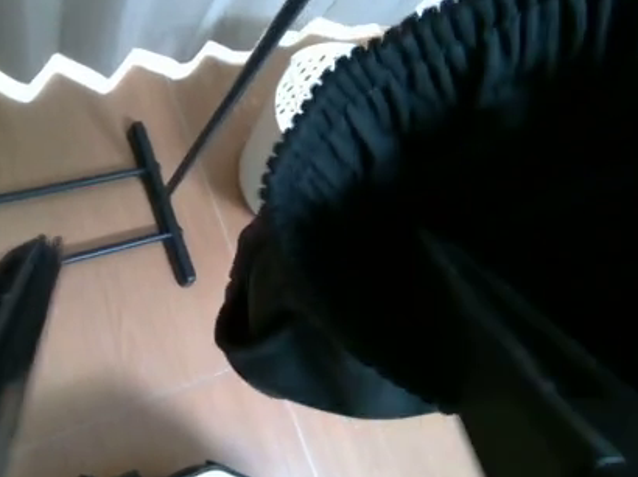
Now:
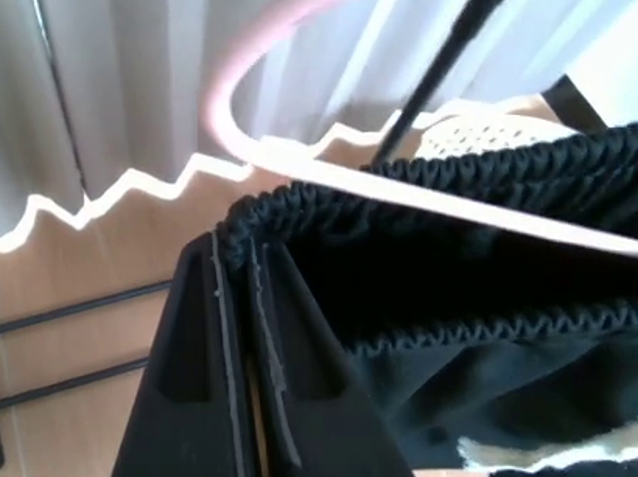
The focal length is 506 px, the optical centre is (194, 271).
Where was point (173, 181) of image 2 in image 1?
[28, 81]
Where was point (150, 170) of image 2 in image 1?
[0, 65]
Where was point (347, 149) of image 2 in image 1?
[217, 67]
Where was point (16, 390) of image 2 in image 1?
out of view
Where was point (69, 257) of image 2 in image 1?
out of view
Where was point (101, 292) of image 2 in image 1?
out of view
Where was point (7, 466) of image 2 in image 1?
out of view
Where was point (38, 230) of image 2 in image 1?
out of view
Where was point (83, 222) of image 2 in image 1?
out of view
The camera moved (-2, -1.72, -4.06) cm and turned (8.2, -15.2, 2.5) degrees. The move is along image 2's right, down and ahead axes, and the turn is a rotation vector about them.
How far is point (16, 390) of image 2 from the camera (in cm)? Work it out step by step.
In image 1: out of view, so can't triangulate
Estimated depth ~ 106.4 cm
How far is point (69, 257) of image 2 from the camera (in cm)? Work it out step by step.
In image 1: out of view, so can't triangulate
Estimated depth ~ 119.1 cm
